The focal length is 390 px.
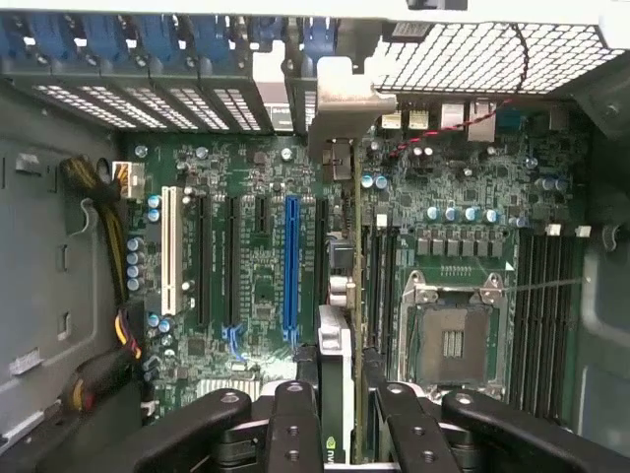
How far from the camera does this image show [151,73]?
159mm

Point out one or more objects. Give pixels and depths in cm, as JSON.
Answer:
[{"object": "motherboard", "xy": [247, 246], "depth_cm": 27.1}]

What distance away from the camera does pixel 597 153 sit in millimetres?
264

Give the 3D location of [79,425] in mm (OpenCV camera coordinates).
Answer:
(-122, 95, 198)

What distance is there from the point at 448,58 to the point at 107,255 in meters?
0.236

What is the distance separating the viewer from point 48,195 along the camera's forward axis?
200 millimetres

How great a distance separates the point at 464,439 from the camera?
0.310 feet

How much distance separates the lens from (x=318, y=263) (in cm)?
26.6

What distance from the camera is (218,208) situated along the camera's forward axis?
10.61 inches

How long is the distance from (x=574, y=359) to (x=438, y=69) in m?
0.228

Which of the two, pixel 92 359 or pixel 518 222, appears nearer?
pixel 92 359

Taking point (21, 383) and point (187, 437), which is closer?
point (187, 437)

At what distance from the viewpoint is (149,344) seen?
0.891 feet

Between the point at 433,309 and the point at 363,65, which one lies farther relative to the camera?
the point at 433,309

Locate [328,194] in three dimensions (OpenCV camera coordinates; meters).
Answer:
(0.010, -0.032, 0.270)

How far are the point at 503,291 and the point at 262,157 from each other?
193 mm

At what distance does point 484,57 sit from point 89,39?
0.563ft

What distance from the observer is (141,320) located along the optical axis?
0.869 ft
